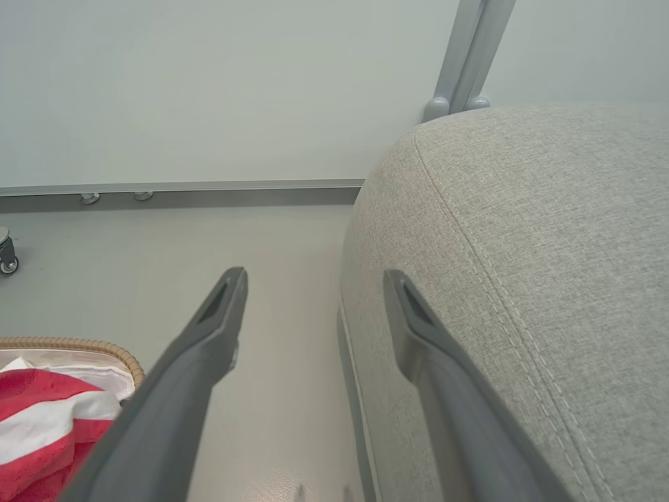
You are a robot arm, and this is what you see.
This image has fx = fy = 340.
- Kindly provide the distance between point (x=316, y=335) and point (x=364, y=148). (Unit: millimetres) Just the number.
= 345
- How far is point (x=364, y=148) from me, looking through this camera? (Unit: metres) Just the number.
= 0.630
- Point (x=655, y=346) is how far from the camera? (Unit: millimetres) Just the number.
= 155
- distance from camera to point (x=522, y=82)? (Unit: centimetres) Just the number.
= 57.7
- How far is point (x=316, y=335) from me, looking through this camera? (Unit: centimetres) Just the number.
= 52.2
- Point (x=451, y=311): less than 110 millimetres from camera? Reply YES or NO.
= NO.
